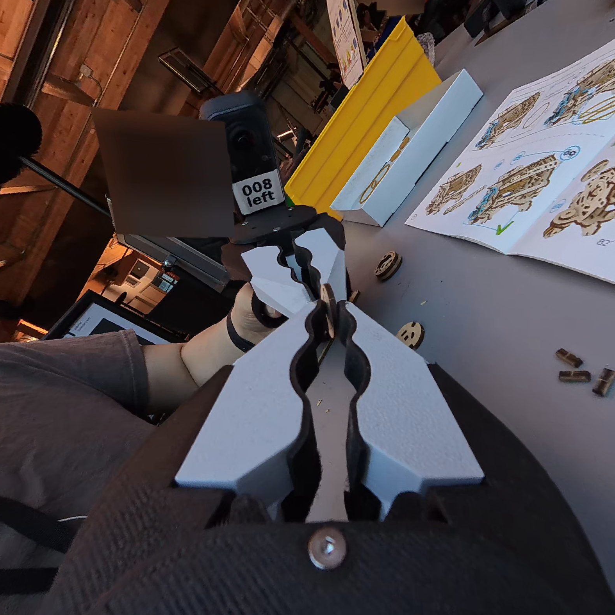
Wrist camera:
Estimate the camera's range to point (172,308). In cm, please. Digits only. 136.6
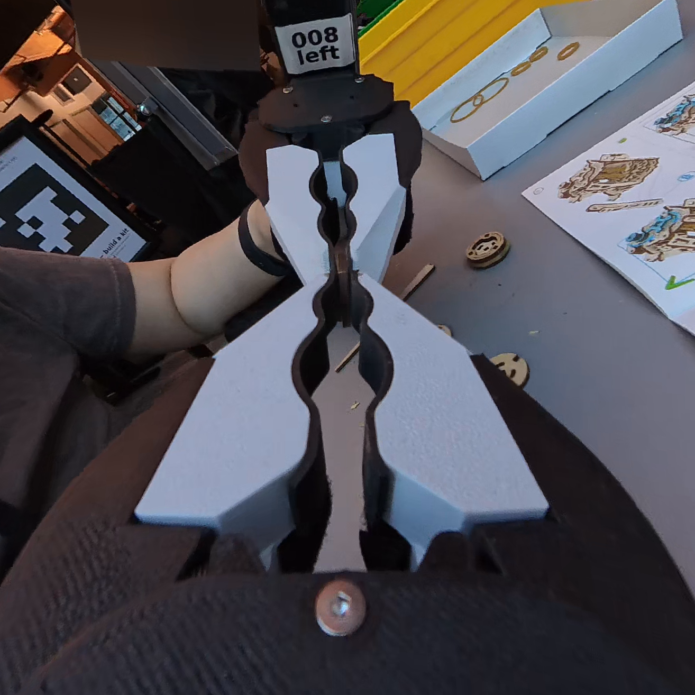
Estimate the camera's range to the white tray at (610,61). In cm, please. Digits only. 29.1
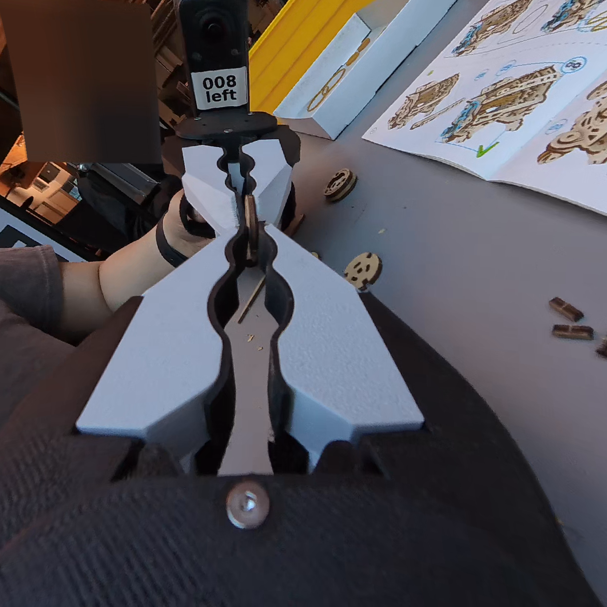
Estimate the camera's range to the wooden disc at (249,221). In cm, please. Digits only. 13.4
